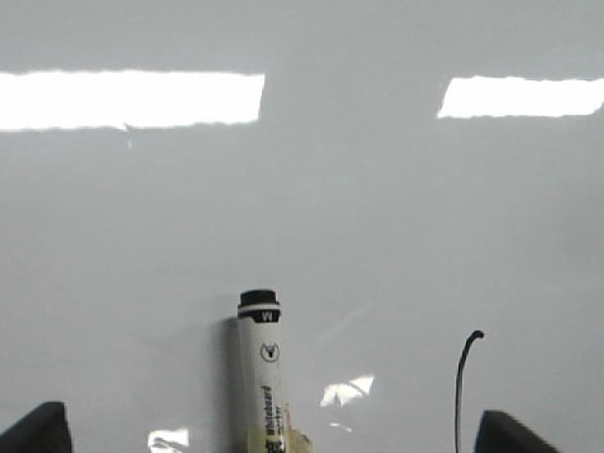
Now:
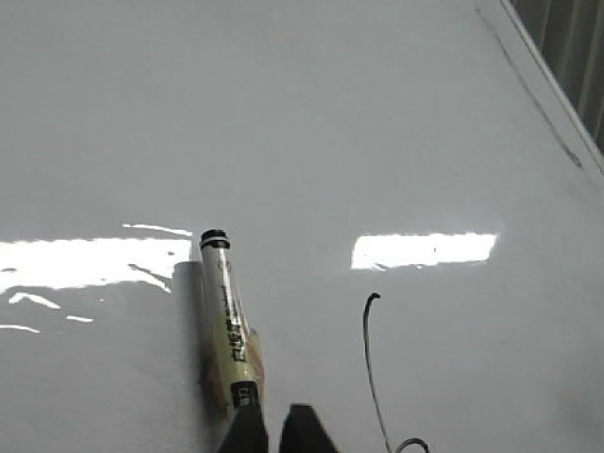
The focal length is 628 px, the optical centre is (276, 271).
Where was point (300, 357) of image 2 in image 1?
[367, 444]
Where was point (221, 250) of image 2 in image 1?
[266, 327]
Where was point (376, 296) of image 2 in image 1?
[478, 335]
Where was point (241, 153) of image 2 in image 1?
[310, 128]
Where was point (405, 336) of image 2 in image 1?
[510, 388]
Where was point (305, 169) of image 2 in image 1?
[399, 140]
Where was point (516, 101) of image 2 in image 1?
out of view
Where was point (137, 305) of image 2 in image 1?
[148, 399]
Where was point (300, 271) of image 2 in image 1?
[378, 309]
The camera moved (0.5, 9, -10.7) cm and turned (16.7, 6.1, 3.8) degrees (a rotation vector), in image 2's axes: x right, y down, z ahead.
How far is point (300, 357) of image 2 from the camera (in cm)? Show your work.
Same point in image 1: (367, 444)
Lens distortion: small
Without the rotation = (367, 444) rotated by (-16.7, -6.1, -3.8) degrees = (326, 656)
Shift in y = 656 - 357 = 299 px
Pixels from centre = 656 - 271 = 385 px
Depth = (focal length * move down - pixels from centre * move ahead) / shift = (628 * 9 - 385 * (-10.7)) / 299 = (5652 - (-4119.5)) / 299 = 9771.5 / 299 = 32.7 cm
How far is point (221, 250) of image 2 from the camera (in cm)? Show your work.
Same point in image 1: (266, 327)
Lens distortion: small
Without the rotation = (266, 327) rotated by (-16.7, -6.1, -3.8) degrees = (206, 526)
Shift in y = 526 - 250 = 276 px
Pixels from centre = 526 - 271 = 255 px
Depth = (focal length * move down - pixels from centre * move ahead) / shift = (628 * 9 - 255 * (-10.7)) / 276 = (5652 - (-2728.5)) / 276 = 8380.5 / 276 = 30.4 cm
